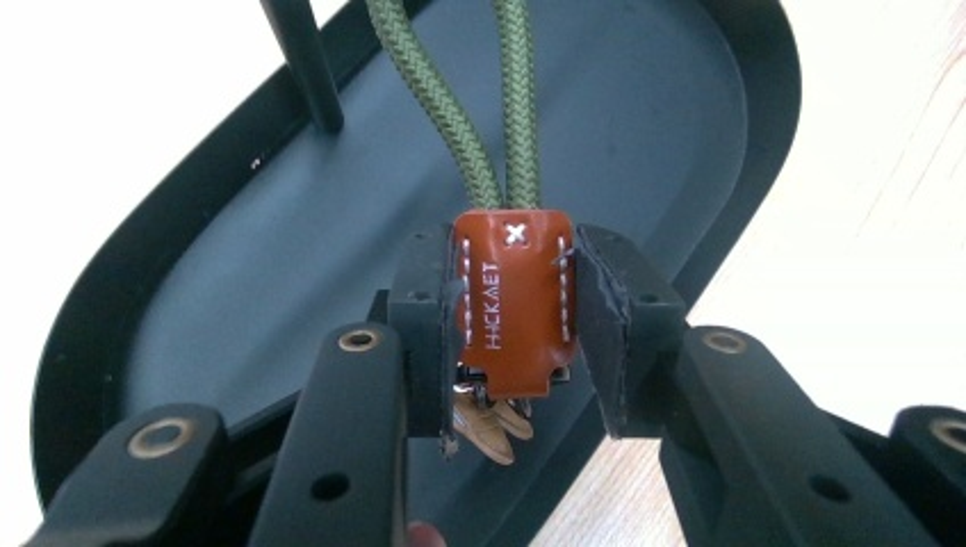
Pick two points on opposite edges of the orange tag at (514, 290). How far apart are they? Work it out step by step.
Real size ≈ 3.8 cm
Opposite edges: (512, 211), (518, 398)
Size in the image = √((518 - 512)² + (398 - 211)²) = 187 px
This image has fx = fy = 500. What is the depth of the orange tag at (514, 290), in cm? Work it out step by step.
Depth = focal length · real size / size in the image = 500 · 3.8 / 187 = 10.2 cm
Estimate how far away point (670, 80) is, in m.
0.206
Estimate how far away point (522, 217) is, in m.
0.100
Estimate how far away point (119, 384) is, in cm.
16.5
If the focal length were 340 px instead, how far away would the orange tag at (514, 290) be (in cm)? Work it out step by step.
Depth = focal length · real size / size in the image = 340 · 3.8 / 187 = 6.9 cm
